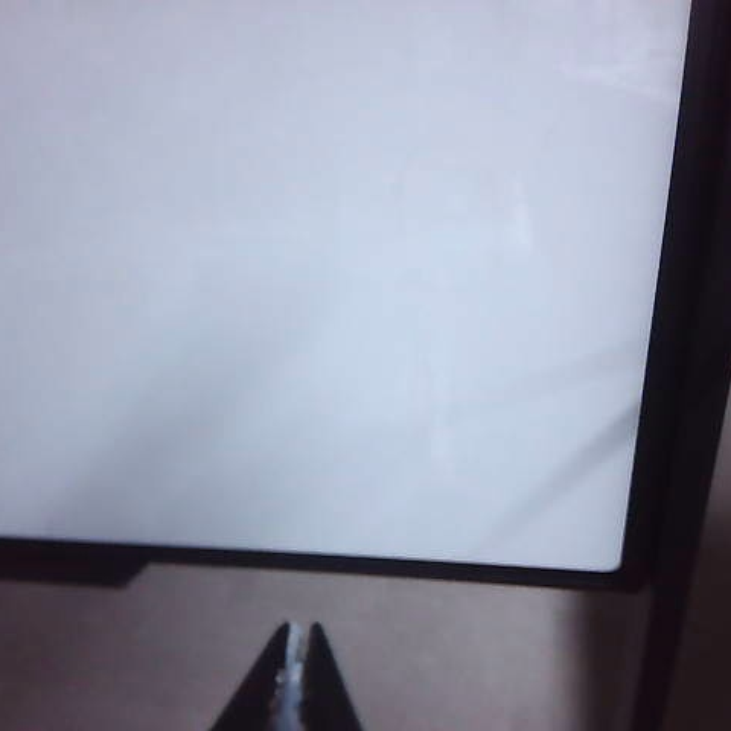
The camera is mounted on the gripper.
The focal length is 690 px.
Prompt: Side offset from my fingertips to the whiteboard at pixel (255, 274)? Tell me briefly.
Response: 5.9 centimeters to the left, roughly.

Prompt: 51 centimeters forward along the gripper axis — would that still leave it short of the whiteboard at pixel (255, 274)?
Response: no

